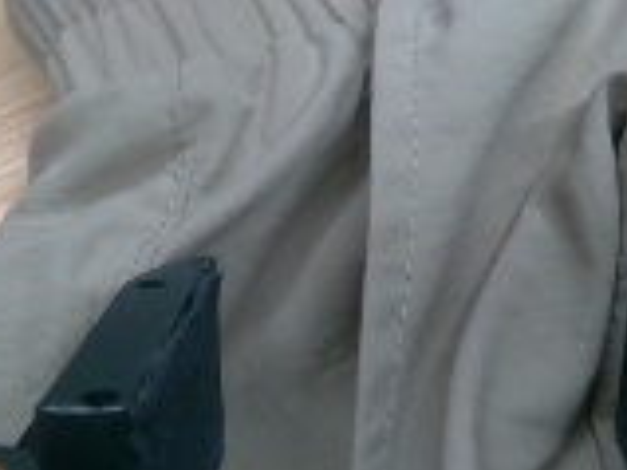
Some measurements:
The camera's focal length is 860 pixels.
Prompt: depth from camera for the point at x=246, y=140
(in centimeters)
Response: approximately 12.0cm

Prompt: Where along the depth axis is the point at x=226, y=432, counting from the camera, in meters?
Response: approximately 0.097m

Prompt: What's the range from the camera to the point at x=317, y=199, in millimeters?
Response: approximately 117mm

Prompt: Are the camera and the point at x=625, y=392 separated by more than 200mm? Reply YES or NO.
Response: NO

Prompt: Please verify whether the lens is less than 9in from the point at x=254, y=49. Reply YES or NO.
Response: YES

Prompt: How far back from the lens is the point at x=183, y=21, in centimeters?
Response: approximately 13.6cm

